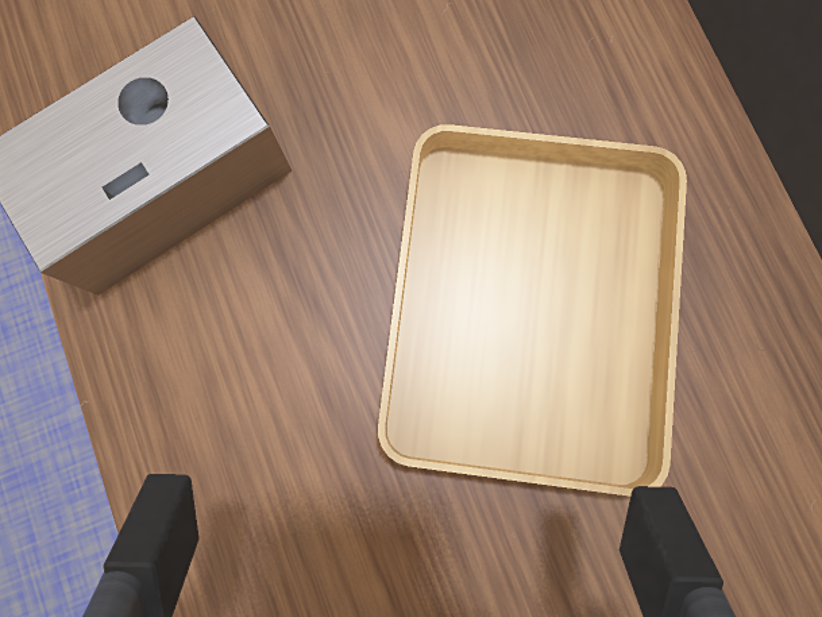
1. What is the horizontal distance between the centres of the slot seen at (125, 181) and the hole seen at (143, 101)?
Roughly 0.02 m.
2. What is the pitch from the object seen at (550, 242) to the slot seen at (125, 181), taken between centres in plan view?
Roughly 0.11 m.
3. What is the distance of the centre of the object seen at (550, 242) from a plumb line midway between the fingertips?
Roughly 0.06 m.
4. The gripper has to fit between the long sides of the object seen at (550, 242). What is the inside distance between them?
Roughly 0.07 m.
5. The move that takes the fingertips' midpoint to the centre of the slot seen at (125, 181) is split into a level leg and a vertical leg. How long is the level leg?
Roughly 0.11 m.
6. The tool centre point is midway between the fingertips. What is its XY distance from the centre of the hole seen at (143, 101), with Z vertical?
Roughly 0.12 m.
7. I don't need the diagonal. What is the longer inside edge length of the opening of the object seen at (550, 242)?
Roughly 0.09 m.
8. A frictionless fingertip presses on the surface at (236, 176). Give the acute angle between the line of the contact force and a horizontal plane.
Roughly 0°.
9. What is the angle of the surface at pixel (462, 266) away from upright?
Roughly 90°.
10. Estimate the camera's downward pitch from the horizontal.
Roughly 81°.
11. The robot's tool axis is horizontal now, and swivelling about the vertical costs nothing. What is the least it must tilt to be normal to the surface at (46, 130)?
Roughly 90°.
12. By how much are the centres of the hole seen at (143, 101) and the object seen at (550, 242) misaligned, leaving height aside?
Roughly 0.12 m.
